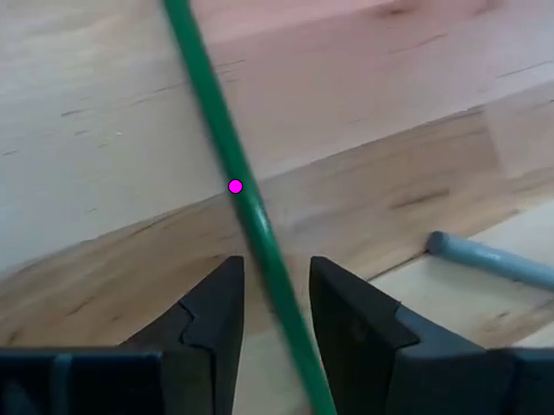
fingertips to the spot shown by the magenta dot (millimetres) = 30
